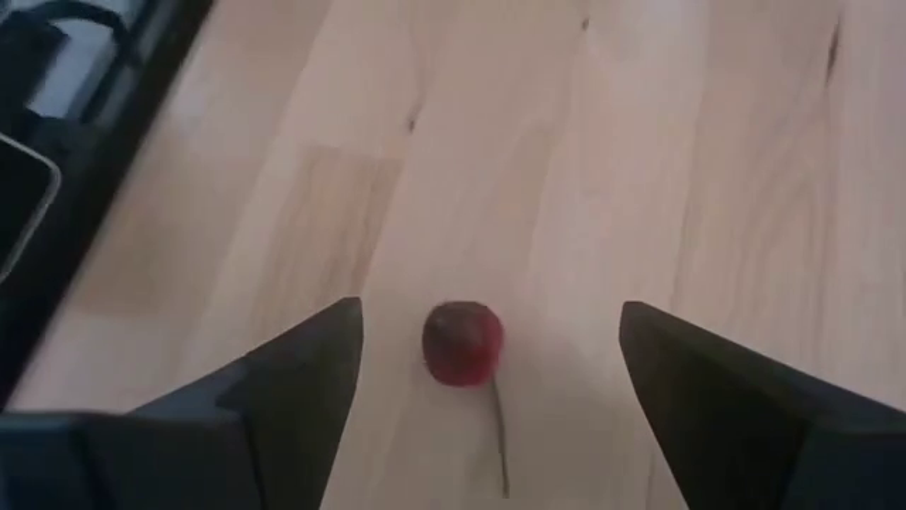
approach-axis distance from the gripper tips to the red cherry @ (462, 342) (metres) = 0.007
